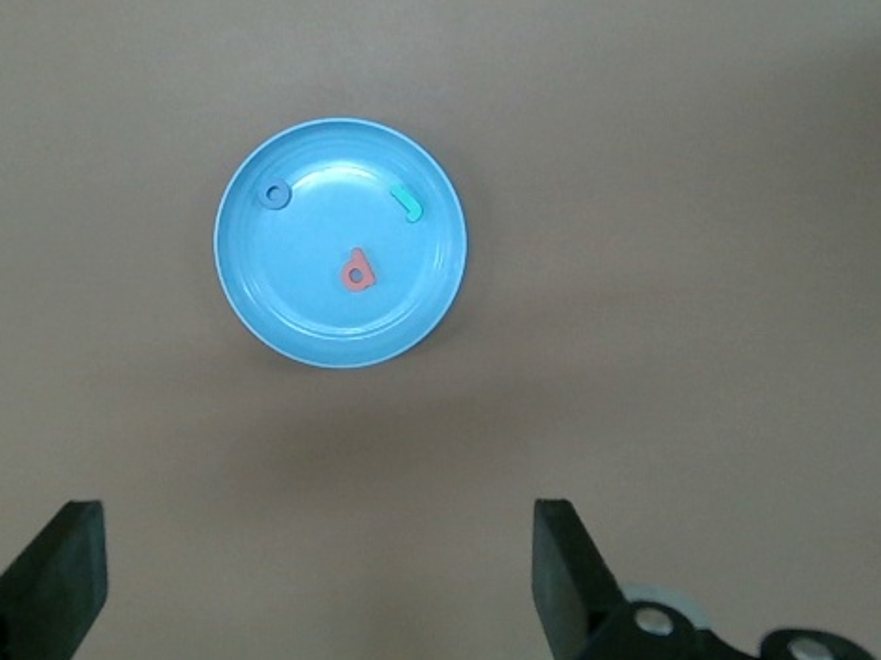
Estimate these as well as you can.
Distance from the claw tips to the blue plate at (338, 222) is estimated at 429 mm.
